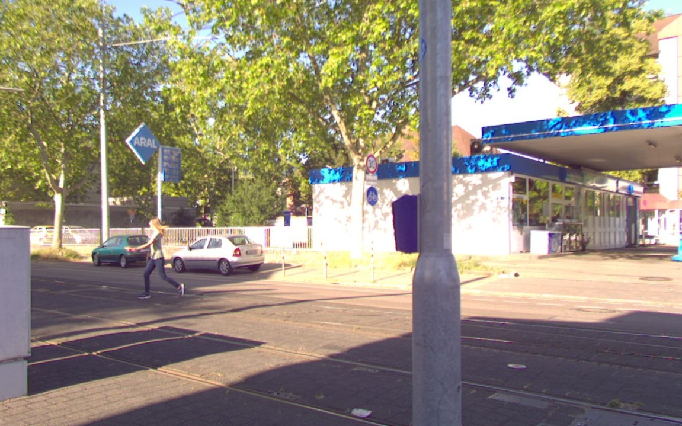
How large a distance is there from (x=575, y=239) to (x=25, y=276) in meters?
26.1

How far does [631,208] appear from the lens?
44.3 m

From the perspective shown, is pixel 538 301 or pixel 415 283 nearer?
pixel 538 301

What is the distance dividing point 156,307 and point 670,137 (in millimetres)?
20902

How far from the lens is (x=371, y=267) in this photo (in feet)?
68.2

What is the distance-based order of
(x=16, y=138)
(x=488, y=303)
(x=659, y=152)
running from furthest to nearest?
(x=16, y=138) > (x=659, y=152) > (x=488, y=303)

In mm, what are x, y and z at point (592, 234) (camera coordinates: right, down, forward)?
(13455, 1157, 33613)

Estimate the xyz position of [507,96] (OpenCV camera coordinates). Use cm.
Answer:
(571, -394, 2136)

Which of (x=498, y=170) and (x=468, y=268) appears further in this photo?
(x=498, y=170)

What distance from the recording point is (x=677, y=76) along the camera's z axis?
53.2 metres

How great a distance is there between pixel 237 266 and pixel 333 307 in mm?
10782

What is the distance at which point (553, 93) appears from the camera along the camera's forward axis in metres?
63.8

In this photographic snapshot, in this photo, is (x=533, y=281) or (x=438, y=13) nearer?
(x=438, y=13)

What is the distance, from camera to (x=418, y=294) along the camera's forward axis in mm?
14736

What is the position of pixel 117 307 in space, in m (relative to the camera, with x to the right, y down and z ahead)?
(-4.07, 1.67, 10.33)

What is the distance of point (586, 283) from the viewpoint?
16.3 meters

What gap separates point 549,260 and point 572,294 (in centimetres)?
842

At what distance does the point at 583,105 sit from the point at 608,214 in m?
19.0

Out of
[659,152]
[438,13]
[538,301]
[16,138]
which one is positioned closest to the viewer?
[438,13]

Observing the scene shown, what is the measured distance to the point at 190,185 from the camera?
50.8 m

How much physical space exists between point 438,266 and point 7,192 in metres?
63.1

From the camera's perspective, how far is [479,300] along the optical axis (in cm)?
1342

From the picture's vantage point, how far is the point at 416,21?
1896 mm
